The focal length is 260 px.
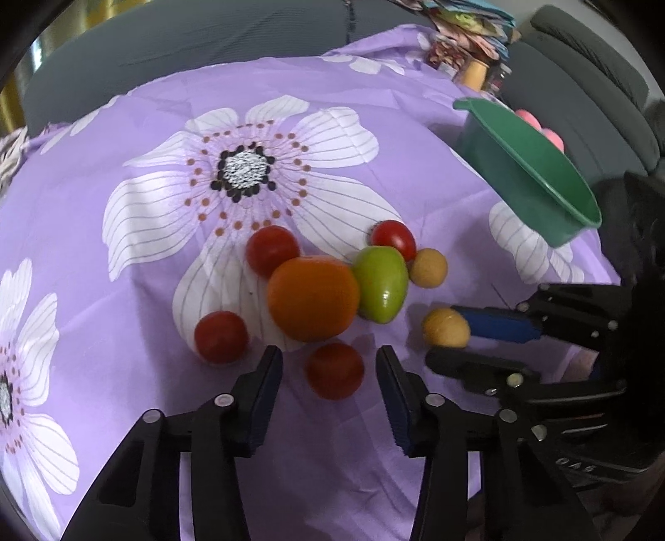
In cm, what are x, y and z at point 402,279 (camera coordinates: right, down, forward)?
(3.8, -0.3, 13.4)

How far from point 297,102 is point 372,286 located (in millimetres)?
202

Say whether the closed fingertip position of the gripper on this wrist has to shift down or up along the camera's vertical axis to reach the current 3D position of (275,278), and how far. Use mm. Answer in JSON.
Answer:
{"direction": "up", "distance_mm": 38}

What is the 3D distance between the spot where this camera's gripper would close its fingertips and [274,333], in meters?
0.032

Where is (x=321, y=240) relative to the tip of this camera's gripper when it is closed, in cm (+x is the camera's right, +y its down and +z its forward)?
(-0.6, -6.4, 3.6)

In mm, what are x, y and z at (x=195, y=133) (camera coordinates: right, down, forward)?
(-109, -123, 159)

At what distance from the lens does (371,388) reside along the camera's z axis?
0.128 meters

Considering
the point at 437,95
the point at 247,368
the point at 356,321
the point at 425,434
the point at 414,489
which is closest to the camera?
the point at 425,434

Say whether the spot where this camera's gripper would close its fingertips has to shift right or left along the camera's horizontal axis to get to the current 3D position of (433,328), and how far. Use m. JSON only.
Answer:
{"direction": "right", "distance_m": 0.051}

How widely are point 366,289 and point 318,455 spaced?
87 millimetres

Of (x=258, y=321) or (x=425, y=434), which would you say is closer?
(x=425, y=434)

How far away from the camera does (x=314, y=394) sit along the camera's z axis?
0.403 ft

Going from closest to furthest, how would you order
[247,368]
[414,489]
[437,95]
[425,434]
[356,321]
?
1. [425,434]
2. [414,489]
3. [247,368]
4. [356,321]
5. [437,95]

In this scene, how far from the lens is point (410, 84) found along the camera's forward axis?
32.0 centimetres

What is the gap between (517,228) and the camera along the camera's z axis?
0.169 m

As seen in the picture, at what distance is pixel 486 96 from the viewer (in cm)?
51.4

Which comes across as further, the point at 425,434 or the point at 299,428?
the point at 299,428

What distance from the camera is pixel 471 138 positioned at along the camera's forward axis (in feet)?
0.643

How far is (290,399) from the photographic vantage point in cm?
11.9

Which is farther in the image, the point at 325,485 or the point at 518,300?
the point at 518,300

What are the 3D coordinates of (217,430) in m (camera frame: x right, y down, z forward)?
(-0.033, 0.042, 0.061)

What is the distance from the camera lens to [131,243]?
0.373 ft

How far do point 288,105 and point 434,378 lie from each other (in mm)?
258

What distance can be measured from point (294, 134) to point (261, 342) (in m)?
0.160

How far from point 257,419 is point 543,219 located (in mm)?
249

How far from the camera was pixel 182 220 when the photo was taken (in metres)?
0.145

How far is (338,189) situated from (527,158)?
0.308 meters
